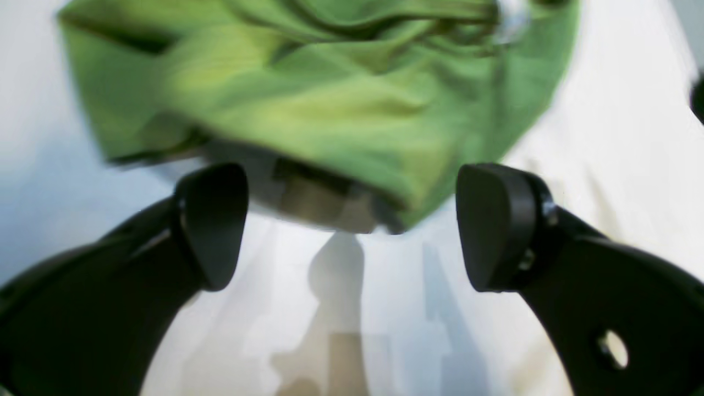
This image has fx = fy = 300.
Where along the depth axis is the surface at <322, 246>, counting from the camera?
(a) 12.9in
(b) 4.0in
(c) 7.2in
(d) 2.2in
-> (c) 7.2in
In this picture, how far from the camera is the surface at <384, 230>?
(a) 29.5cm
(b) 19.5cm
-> (b) 19.5cm
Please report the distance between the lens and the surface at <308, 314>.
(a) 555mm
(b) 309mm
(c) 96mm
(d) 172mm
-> (d) 172mm
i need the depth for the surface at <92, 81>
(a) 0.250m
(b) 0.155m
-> (b) 0.155m
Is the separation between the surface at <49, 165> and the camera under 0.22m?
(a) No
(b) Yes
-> (b) Yes
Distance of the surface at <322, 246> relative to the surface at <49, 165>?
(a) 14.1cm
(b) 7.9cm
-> (a) 14.1cm
